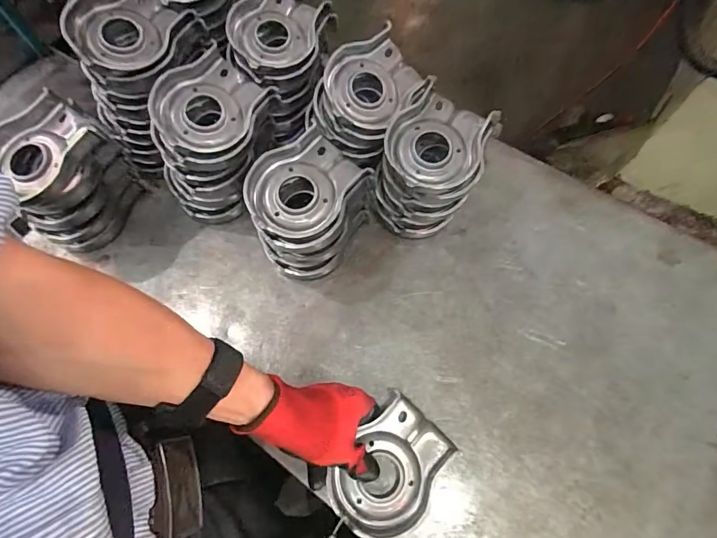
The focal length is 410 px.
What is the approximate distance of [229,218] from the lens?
549 millimetres

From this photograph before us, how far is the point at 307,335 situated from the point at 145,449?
0.707 ft

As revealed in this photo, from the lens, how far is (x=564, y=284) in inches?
20.01

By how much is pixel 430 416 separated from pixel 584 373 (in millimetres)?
182

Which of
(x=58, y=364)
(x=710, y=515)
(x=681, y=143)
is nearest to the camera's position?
(x=58, y=364)

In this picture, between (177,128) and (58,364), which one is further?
(177,128)

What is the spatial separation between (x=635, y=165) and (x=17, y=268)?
64.9 cm

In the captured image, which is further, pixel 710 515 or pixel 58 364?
pixel 710 515

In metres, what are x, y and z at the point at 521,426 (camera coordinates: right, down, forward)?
(0.172, 0.166, 0.435)

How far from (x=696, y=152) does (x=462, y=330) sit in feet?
1.13

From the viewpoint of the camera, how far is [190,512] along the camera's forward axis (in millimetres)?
310

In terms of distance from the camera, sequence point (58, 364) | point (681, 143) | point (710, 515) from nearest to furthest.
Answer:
point (58, 364)
point (710, 515)
point (681, 143)

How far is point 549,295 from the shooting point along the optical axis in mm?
502

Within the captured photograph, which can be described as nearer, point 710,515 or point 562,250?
point 710,515

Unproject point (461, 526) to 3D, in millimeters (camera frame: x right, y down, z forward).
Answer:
(101, 252, 403)

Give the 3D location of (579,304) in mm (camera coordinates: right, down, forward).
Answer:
(267, 43, 498)

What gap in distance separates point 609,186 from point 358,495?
0.52 m

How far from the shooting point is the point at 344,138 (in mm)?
498

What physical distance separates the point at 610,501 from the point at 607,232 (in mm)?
312

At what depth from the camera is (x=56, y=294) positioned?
0.23 metres

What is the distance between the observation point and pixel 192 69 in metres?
0.46

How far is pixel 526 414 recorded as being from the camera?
441mm

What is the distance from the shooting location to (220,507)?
0.36 metres
